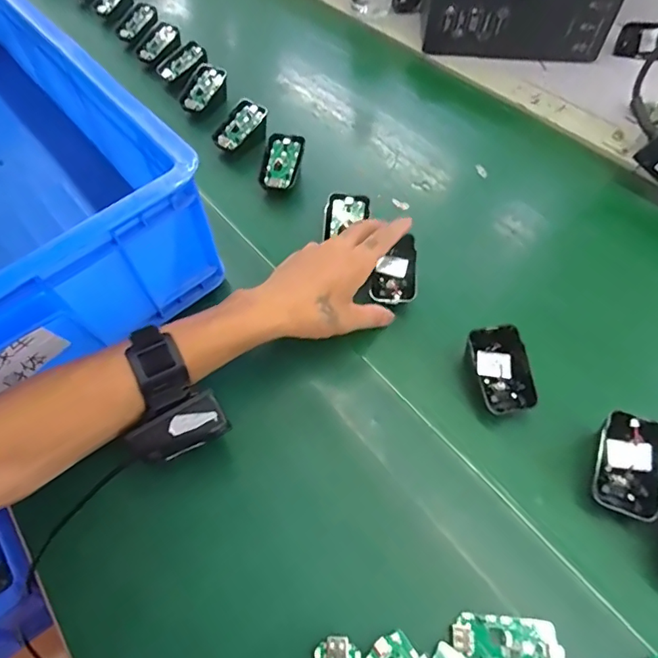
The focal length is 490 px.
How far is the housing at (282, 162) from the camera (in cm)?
55.6
